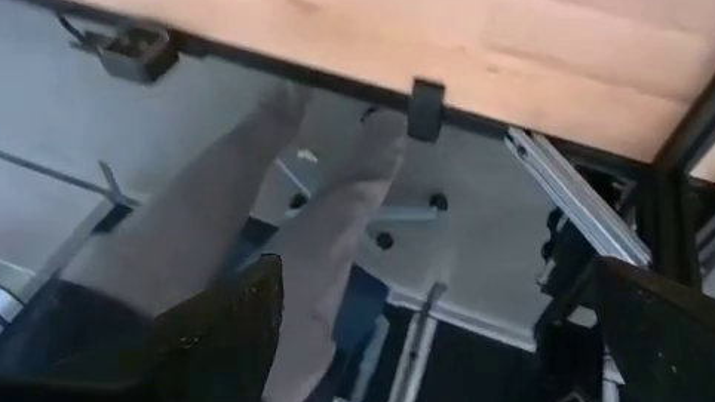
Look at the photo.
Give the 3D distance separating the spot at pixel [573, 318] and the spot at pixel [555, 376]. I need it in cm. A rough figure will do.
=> Approximately 6 cm.
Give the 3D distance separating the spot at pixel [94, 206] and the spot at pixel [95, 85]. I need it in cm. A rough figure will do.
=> Approximately 103 cm.
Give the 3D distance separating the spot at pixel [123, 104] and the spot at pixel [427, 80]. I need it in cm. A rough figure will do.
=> Approximately 186 cm.
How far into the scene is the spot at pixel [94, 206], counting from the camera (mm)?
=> Approximately 2714 mm.
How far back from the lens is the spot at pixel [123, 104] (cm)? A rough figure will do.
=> Approximately 194 cm.
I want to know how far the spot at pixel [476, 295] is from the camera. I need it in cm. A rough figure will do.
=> Approximately 202 cm.
